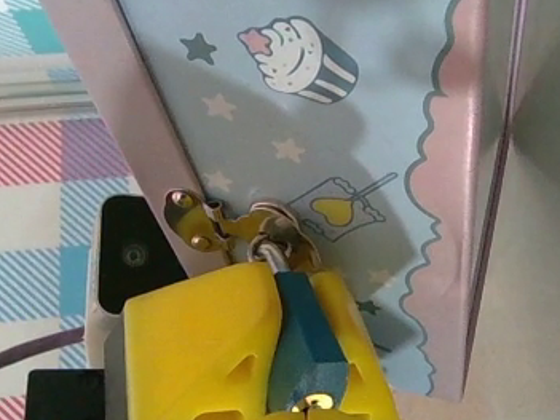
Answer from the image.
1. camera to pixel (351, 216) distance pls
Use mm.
About 129 millimeters.
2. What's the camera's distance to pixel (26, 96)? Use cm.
About 83.2 centimeters.
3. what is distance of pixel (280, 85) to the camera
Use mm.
About 108 millimeters.
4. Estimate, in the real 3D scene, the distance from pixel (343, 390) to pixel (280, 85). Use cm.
About 5.5 centimeters.
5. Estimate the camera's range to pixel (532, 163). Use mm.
About 242 millimeters.
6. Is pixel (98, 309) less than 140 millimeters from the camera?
No.
